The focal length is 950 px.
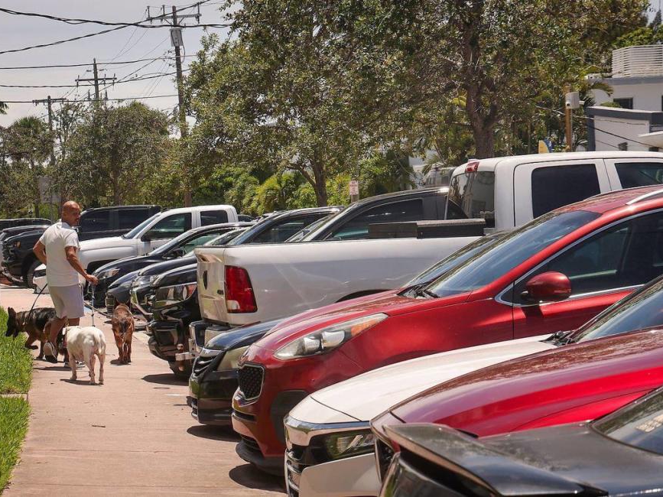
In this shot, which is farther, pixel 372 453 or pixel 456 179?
pixel 456 179

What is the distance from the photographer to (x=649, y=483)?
85.0 inches

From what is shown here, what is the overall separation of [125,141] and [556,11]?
1295 inches

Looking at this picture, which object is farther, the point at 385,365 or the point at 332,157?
the point at 332,157

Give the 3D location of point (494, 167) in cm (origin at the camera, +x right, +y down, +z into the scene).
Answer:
(150, -74, 874)

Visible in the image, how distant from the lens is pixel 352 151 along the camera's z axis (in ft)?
62.2

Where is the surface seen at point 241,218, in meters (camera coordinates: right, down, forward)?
(-2.92, -0.98, 30.70)

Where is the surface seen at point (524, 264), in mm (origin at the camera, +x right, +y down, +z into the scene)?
(1181, 96, 5799)

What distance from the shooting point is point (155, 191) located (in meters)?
53.1

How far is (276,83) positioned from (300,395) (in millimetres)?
18158

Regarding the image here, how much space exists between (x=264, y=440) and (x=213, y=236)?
12312 millimetres

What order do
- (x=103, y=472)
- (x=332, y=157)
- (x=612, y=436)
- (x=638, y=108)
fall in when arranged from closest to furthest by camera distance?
(x=612, y=436) < (x=103, y=472) < (x=332, y=157) < (x=638, y=108)

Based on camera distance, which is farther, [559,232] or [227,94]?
[227,94]

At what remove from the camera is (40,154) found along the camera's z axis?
6752 centimetres

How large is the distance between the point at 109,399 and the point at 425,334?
190 inches

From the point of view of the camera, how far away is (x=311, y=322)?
19.6 feet

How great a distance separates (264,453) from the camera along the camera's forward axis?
19.5ft

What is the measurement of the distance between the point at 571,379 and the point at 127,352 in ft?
31.4

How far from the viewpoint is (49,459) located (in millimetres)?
6818

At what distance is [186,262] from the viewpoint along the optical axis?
45.0ft

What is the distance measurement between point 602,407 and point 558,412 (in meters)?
0.15

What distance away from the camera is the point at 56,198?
152 ft

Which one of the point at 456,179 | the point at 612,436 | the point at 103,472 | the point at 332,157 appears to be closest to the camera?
the point at 612,436
